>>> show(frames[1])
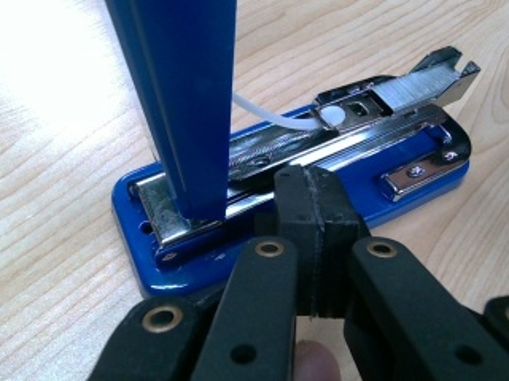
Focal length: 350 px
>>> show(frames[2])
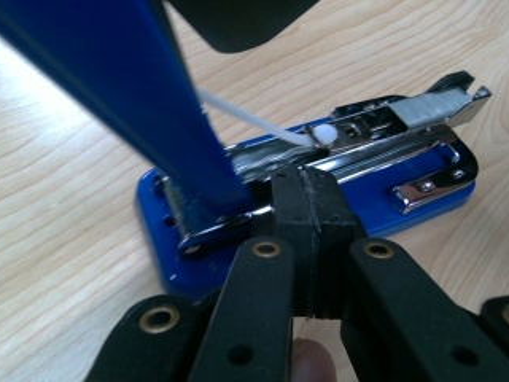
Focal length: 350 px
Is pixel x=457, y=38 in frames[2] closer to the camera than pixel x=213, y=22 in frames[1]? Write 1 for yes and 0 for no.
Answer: 0
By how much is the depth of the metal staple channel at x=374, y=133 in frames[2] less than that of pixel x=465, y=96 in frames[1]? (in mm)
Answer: 47 millimetres
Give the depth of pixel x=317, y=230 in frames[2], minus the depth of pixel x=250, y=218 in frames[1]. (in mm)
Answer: -35 millimetres
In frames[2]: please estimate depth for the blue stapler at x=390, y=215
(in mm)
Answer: Approx. 124 millimetres
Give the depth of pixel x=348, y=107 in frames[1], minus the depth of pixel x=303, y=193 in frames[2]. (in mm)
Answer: 34 millimetres
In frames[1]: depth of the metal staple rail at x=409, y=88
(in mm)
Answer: Approx. 114 millimetres
